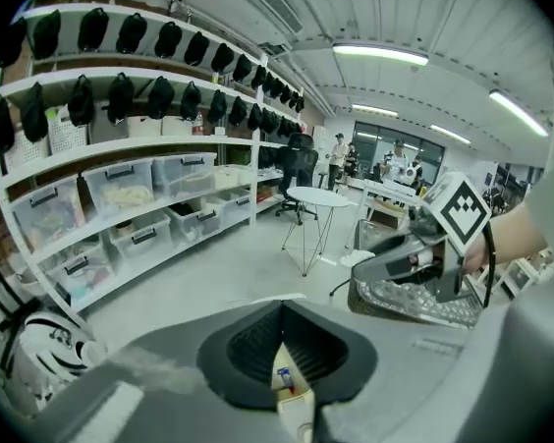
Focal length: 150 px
Operator: How much distance separates the camera from pixel (344, 236)? Reply in plain English.
Robot: The camera is 1.93 m from pixel (344, 236).
Operator: From where the camera stands, is pixel (272, 131) or pixel (299, 230) closer? Reply in plain English.
Robot: Pixel (272, 131) is nearer.
Operator: Which is the closer of the two, pixel (321, 207) or pixel (338, 206)? Reply in plain English.
Robot: Pixel (338, 206), by the look of it.
Operator: What distance separates pixel (196, 242) from the camera? Reply in plain English.
Robot: Somewhere near 1.20 m.
Operator: What distance is pixel (374, 203) from the camera at? Reply in plain English.
Robot: Estimated at 1.36 m.
Operator: What's the distance between pixel (299, 230) and pixel (338, 206)? Reply in plain English.
Robot: It's about 1.03 m.
